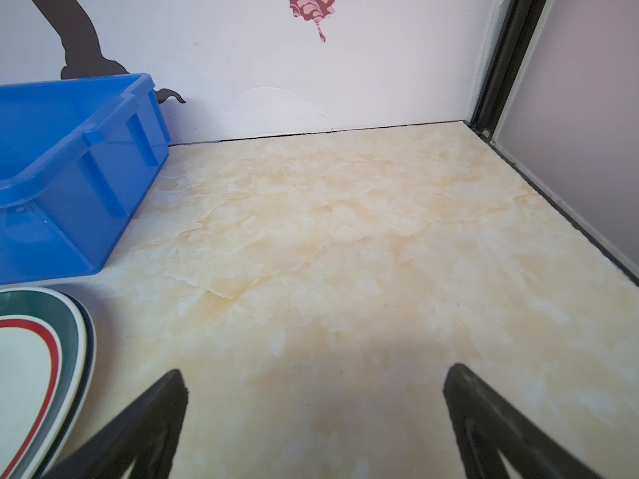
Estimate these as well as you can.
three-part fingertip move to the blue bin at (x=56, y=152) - 0.191 m to the left, 0.044 m up, 0.143 m forward.
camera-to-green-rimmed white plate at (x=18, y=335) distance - 0.195 m.
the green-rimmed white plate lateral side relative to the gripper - Left.
